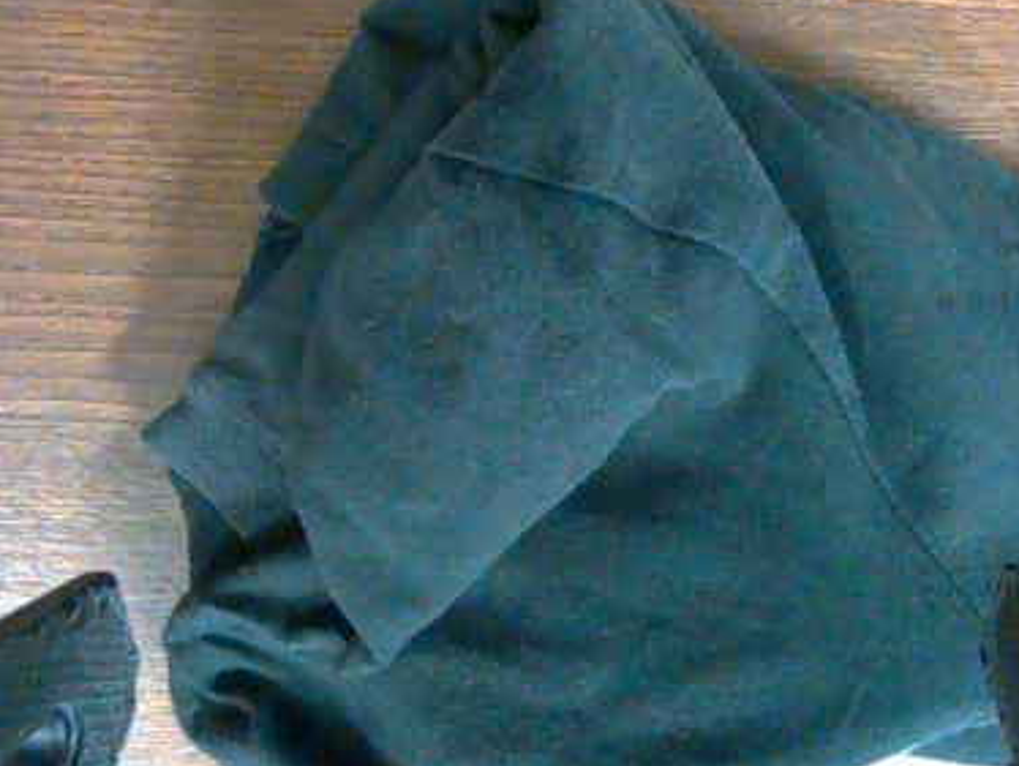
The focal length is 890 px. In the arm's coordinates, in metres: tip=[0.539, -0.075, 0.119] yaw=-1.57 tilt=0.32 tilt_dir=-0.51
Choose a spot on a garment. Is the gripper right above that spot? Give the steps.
Garment: pixel (592, 331)
Spot straight below the gripper: (495, 400)
Gap right in the picture ≈ 0.019 m
Gap up in the picture ≈ 0.014 m
Picture right, in the arm's axes = (cos(yaw), sin(yaw)) = (cos(-1.57), sin(-1.57)) = (0.001, -1.000)
Picture up, in the arm's axes = (-sin(yaw), cos(yaw)) = (1.000, 0.001)
Move = gap right * picture right + gap up * picture up = 0.019 * (0.001, -1.000) + 0.014 * (1.000, 0.001) = (0.014, -0.019) m
Goal = tip + move = (0.539, -0.075) + (0.014, -0.019) = (0.553, -0.094) m
Distance to move = sqrt(0.014^2 + (-0.019)^2) = 0.024 m
Lined up (within 0.02 m)? 0.024 >= 0.02, so no
